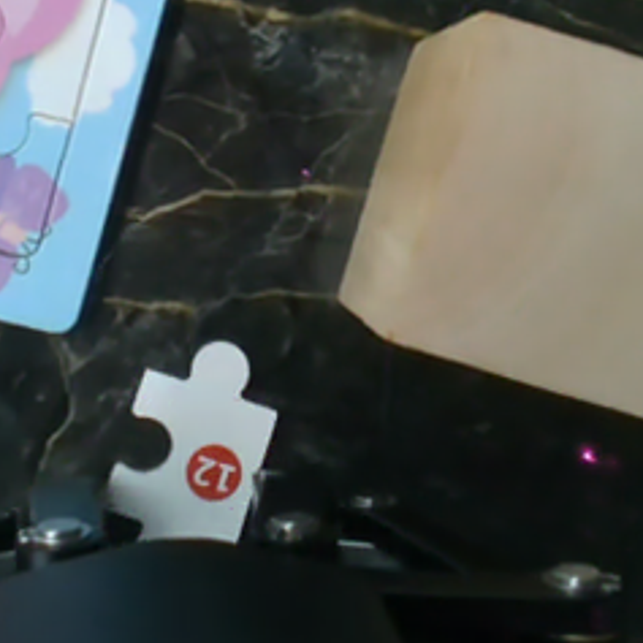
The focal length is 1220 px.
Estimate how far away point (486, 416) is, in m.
0.266
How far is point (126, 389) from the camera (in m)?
0.264
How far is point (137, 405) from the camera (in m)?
0.261
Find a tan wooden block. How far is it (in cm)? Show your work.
Position in the image: (584, 185)
Endpoints: (526, 384), (624, 56)
Apparent size = √((624 − 526)² + (384 − 56)²) = 342 px
Real size ≈ 5.7 cm
Distance = focal length × real size ÷ apparent size = 1220 × 5.7 ÷ 342 = 20.3 cm
